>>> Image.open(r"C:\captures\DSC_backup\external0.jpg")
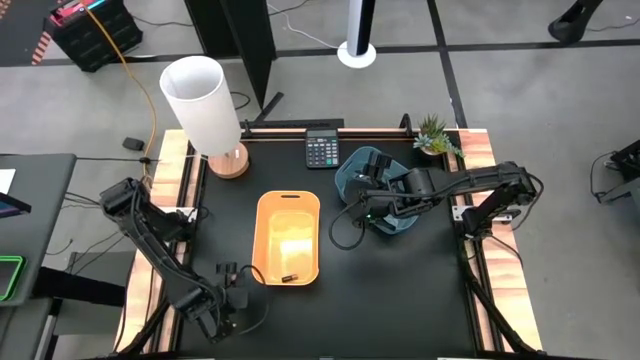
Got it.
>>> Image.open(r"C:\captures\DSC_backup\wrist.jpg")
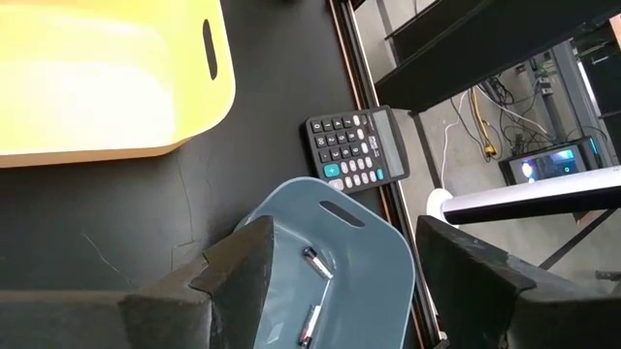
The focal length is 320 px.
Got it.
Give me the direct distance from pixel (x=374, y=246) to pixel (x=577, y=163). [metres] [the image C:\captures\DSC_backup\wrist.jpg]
2.7
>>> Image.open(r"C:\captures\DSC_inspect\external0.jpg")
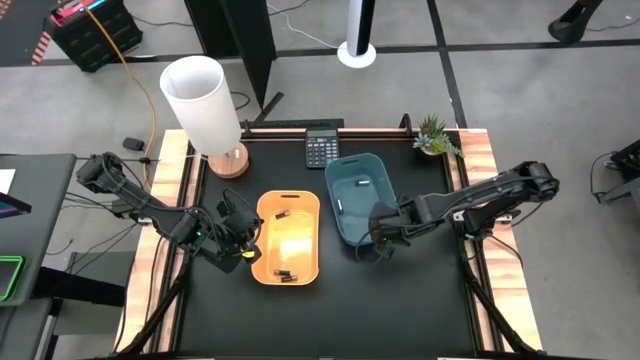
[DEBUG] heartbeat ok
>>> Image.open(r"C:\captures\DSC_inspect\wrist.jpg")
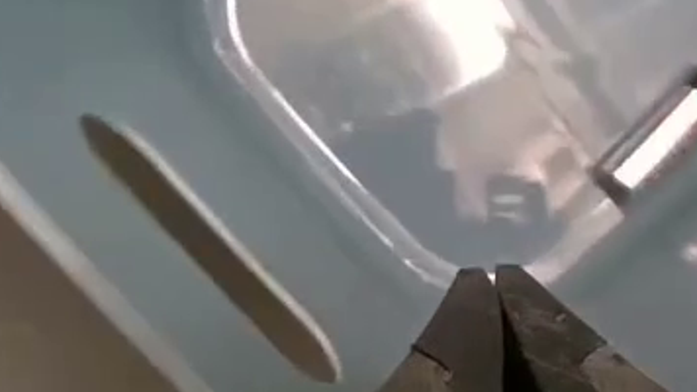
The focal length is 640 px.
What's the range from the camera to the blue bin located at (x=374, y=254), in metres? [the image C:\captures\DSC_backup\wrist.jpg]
0.4
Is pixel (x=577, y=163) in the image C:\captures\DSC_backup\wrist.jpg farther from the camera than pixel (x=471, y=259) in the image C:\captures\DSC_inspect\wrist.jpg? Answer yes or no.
Yes.
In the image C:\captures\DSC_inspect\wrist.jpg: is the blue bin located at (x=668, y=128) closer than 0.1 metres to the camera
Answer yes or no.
No.
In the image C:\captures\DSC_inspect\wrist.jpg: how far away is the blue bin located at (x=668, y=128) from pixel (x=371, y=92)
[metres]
0.1
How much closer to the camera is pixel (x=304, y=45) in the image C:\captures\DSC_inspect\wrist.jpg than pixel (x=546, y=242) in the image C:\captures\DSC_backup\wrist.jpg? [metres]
2.5
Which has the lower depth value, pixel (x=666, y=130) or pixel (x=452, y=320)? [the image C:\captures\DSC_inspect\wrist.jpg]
pixel (x=452, y=320)
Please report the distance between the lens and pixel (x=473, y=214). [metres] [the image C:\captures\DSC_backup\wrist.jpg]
1.8
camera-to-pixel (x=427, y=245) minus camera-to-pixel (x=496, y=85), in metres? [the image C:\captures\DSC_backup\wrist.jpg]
-2.8
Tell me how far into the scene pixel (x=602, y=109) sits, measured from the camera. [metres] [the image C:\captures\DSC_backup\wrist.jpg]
2.9
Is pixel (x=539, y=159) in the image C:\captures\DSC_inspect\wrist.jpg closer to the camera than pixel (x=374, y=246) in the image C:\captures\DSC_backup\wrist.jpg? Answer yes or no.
Yes.
